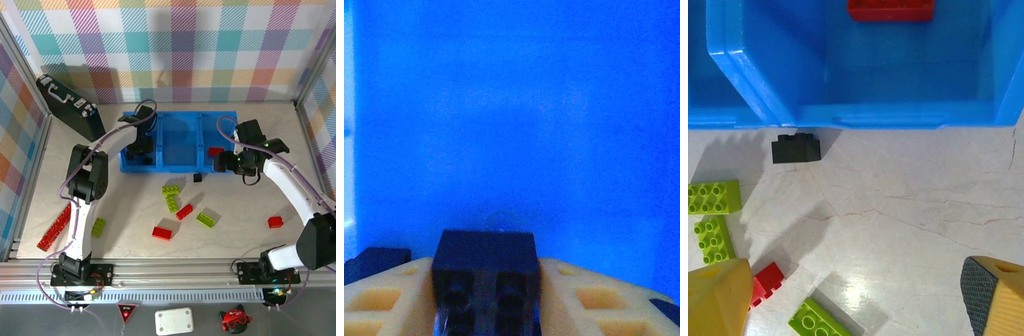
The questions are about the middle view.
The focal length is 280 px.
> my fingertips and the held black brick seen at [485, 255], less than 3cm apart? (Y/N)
Y
